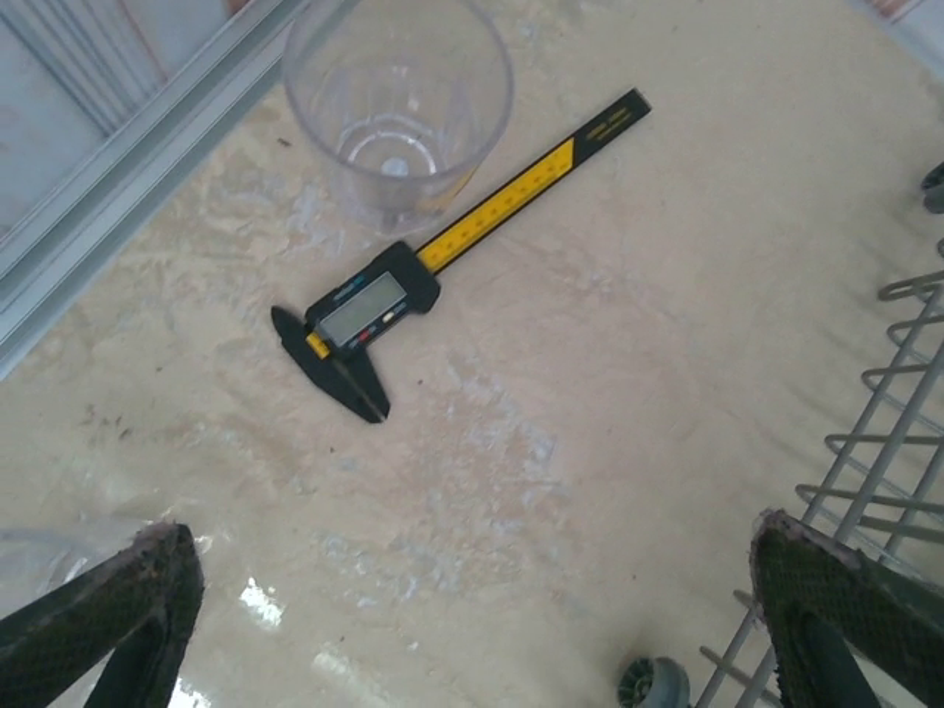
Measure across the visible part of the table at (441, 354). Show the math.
Real size ≈ 45.2 cm
Edges: (28, 354), (891, 354)
Apparent size = 891 − 28 = 863 px
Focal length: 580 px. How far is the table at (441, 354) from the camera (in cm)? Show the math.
Distance from the camera = focal length × real size ÷ apparent size = 580 × 45.2 ÷ 863 = 30.4 cm
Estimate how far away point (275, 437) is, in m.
0.267
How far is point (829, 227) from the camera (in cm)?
33.7
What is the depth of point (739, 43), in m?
0.345
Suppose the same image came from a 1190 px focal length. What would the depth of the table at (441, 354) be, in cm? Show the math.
Distance from the camera = focal length × real size ÷ apparent size = 1190 × 45.2 ÷ 863 = 62.3 cm
